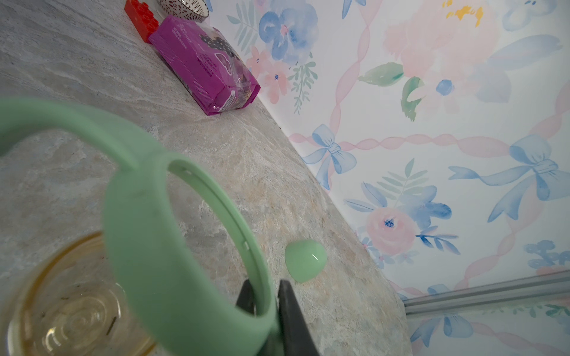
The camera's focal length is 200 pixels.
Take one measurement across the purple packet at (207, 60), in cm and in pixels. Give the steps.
Actual size ≈ 10.9 cm
Endpoints: (181, 81), (229, 44)
Size in the image = √((229 − 181)² + (81 − 44)²) = 61 px
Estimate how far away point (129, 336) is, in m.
0.157
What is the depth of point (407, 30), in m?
0.415
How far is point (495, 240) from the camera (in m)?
0.481
